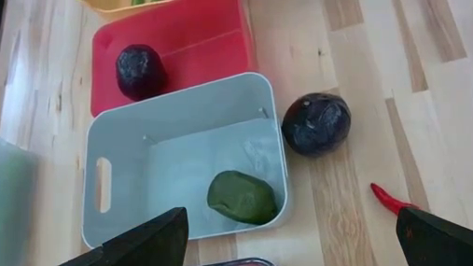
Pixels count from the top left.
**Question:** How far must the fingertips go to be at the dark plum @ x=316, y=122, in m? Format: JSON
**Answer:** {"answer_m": 0.175}

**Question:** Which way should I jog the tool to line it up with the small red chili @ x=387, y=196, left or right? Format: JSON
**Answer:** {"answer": "right"}

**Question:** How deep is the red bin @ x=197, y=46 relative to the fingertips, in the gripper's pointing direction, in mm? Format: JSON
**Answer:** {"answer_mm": 331}

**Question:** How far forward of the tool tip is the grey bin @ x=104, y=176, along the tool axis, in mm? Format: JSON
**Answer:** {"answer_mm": 215}

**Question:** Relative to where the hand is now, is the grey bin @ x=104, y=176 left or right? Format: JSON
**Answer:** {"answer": "left"}

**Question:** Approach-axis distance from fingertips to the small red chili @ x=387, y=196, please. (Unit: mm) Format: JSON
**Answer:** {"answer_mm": 163}

